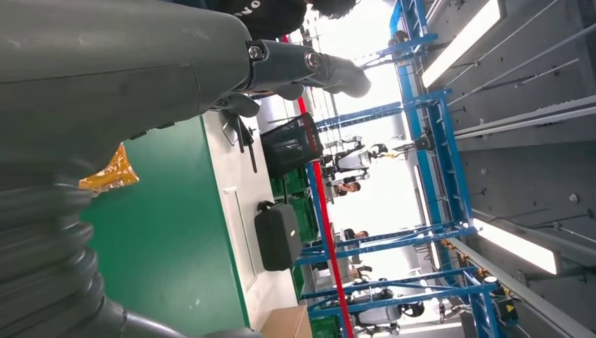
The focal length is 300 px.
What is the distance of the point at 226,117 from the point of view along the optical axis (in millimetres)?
976
